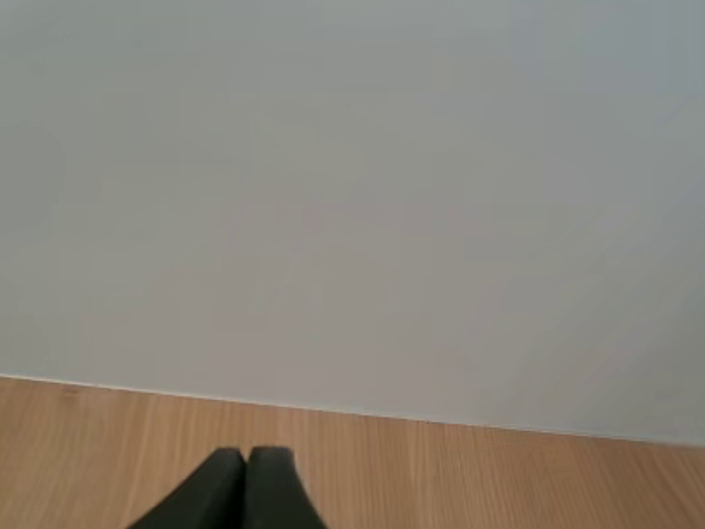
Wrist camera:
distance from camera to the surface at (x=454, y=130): 0.329 meters.
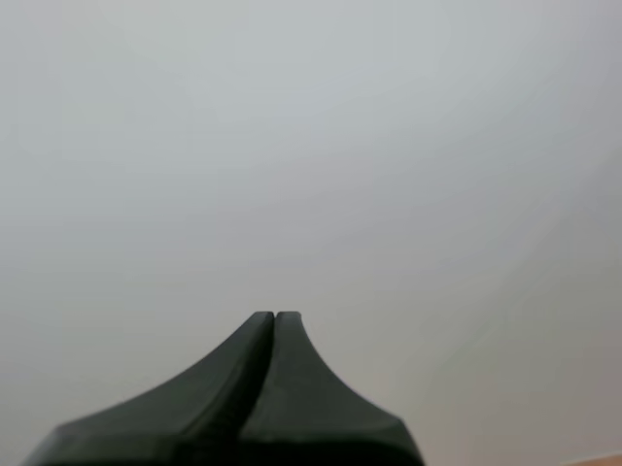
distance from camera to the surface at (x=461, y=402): 0.444 meters.
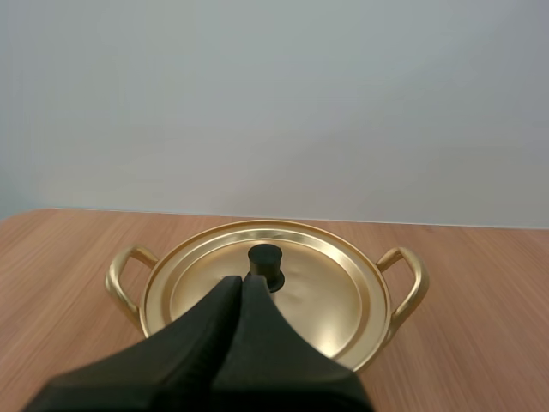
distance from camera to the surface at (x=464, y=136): 0.395 meters.
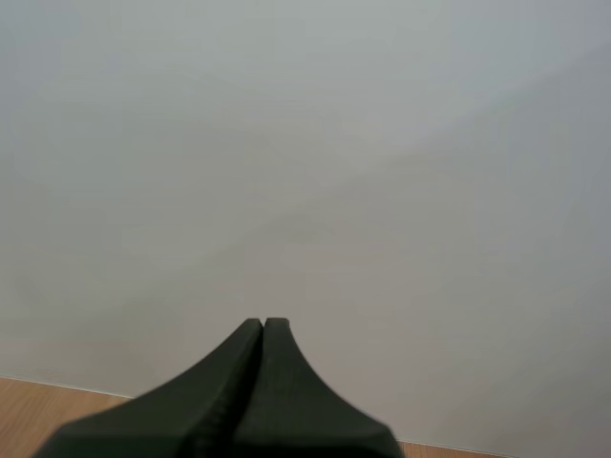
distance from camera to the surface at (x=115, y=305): 0.403 meters.
